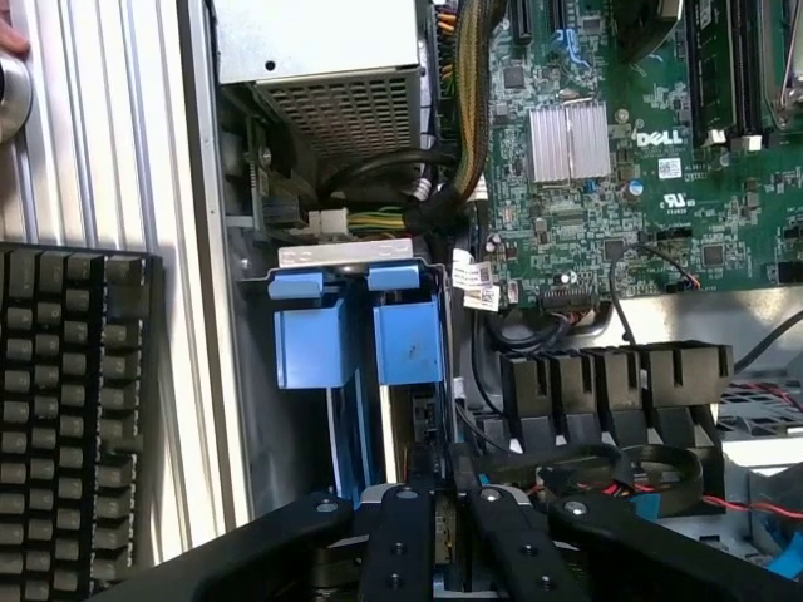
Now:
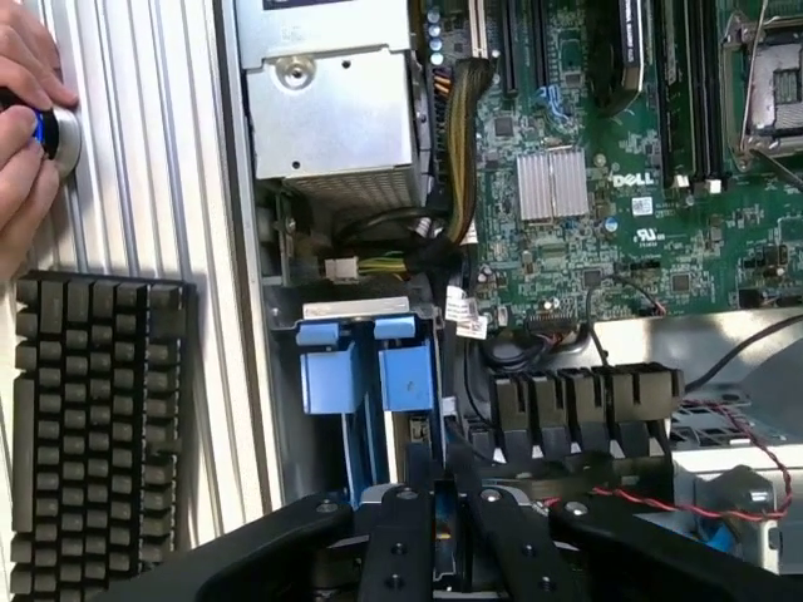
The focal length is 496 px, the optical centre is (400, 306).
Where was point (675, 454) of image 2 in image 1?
[726, 445]
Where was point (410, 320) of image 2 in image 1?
[414, 268]
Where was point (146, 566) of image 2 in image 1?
[98, 585]
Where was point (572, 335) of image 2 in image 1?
[591, 315]
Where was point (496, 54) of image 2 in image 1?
out of view
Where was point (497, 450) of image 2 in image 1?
[513, 440]
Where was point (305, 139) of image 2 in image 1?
[282, 34]
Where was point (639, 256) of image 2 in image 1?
[666, 224]
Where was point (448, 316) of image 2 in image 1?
[455, 283]
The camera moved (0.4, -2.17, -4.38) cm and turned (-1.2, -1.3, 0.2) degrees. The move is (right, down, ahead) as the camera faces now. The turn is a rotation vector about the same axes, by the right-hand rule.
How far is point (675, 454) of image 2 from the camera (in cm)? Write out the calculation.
In image 1: (726, 445)
Lens distortion: small
Without the rotation = (726, 445) rotated by (1.2, 1.3, -0.2) degrees = (741, 435)
Parallax in x = 741 - 675 = 66 px
Pixels from centre = 741 - 400 = 341 px
Depth = (focal length * move right - pixels from centre * move ahead) / parallax = (496 * 0.4 - 341 * (-4.38)) / 66 = (198.4 - (-1493.58)) / 66 = 1691.98 / 66 = 25.6 cm
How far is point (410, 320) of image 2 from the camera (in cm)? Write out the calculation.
In image 1: (414, 268)
Lens distortion: small
Without the rotation = (414, 268) rotated by (1.2, 1.3, -0.2) degrees = (425, 257)
Parallax in y = 257 - 320 = -63 px
Pixels from centre = 257 - 306 = -49 px
Depth = (focal length * move down - pixels from centre * move ahead) / parallax = (496 * (-2.17) - (-49) * (-4.38)) / (-63) = (-1076.32 - 214.62) / (-63) = -1290.94 / (-63) = 20.5 cm
